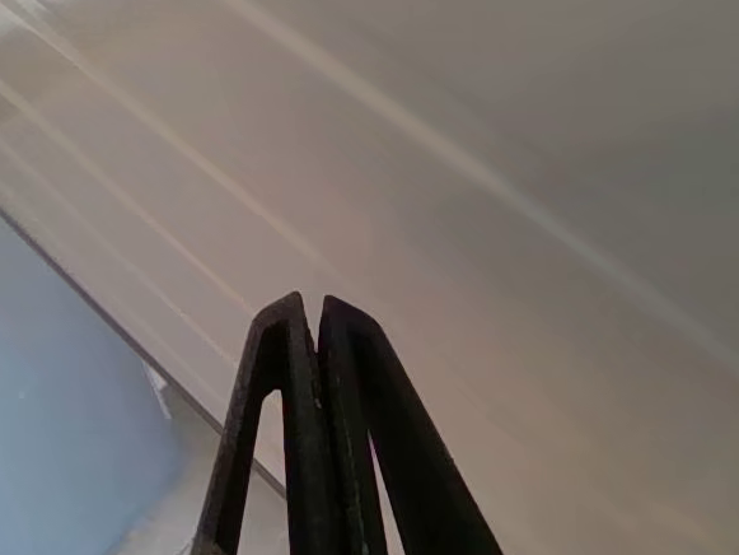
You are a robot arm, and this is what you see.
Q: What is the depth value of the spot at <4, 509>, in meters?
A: 0.821 meters
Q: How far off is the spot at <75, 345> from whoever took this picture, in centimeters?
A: 77.8 centimeters
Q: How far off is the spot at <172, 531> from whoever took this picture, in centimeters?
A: 117.4 centimeters
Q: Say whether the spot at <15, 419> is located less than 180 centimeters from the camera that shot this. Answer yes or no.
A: yes
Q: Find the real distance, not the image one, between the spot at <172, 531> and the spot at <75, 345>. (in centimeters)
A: 50.3 centimeters
